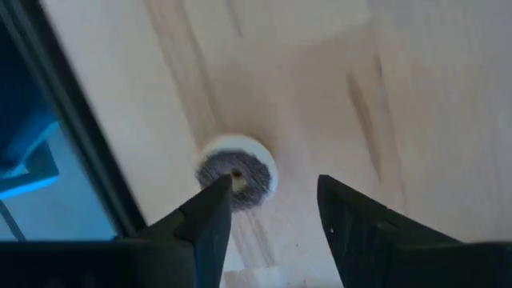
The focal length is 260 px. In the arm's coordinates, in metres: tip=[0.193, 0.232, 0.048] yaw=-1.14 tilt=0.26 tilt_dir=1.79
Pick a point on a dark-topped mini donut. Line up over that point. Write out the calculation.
Dark-topped mini donut: pixel (238, 170)
Going straight down, the gripper lands at: (296, 149)
Gap right in the image ≈ -0.029 m
Gap up in the image ≈ -0.006 m
Image right, in the arm's axes = (cos(yaw), sin(yaw)) = (cos(-1.14), sin(-1.14)) = (0.418, -0.909)
Image up, in the arm's axes = (-sin(yaw), cos(yaw)) = (0.909, 0.418)
Move = gap right × image right + gap up × image up = -0.029 × (0.418, -0.909) + (-0.006) × (0.909, 0.418) = (-0.018, 0.024) m
Goal = tip + move = (0.193, 0.232) + (-0.018, 0.024) = (0.175, 0.256) m
Distance to move = √((-0.018)² + 0.024²) = 0.030 m
Lined up before the move (within 0.02 m)? 0.030 ≥ 0.02, so no
